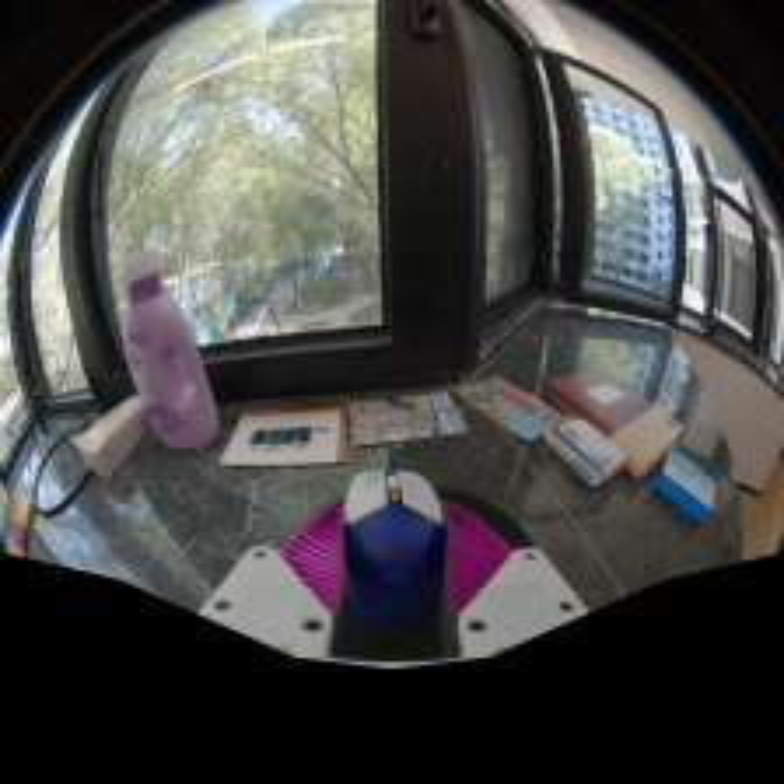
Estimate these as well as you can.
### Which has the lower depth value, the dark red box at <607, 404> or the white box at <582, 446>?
The white box is closer to the camera.

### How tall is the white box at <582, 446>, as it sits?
I'd say 2.2 cm.

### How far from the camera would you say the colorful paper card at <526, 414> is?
I'd say 41.0 cm.

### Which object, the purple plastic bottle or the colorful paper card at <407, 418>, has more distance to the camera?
Farther: the colorful paper card

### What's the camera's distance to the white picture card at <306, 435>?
The white picture card at <306, 435> sits about 38.4 cm away.

